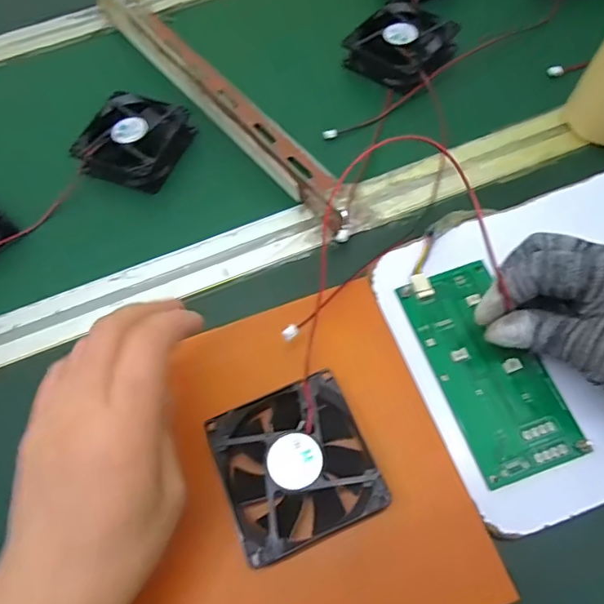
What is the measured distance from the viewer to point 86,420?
0.198m

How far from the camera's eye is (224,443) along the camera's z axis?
277 millimetres

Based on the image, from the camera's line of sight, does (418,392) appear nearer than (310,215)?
Yes

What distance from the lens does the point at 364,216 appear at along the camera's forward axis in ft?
1.255

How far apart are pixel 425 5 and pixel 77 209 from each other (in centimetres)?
39.7

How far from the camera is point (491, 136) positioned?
1.344 ft

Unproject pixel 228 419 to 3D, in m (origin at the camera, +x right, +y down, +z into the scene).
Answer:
(-0.042, 0.067, 0.284)

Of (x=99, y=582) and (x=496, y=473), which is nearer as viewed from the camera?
(x=99, y=582)

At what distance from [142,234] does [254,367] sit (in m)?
0.227

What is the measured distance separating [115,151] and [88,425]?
0.952ft

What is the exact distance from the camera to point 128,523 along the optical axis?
199 mm

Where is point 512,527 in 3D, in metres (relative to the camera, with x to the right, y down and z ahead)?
(0.116, 0.124, 0.274)

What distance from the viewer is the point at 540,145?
400mm

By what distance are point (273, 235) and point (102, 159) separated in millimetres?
163

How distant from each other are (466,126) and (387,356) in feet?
1.359

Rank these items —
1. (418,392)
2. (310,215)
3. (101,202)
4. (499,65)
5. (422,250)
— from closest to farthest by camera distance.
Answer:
(418,392), (422,250), (310,215), (101,202), (499,65)

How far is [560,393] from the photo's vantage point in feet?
0.988

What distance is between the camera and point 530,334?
0.281 meters

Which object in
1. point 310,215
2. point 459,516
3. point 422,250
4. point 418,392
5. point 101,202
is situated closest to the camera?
point 459,516

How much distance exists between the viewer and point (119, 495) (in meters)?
0.195

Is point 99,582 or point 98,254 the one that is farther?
point 98,254

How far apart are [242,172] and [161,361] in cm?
29.0

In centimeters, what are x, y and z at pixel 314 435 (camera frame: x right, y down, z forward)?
(0.7, 7.3, 27.2)
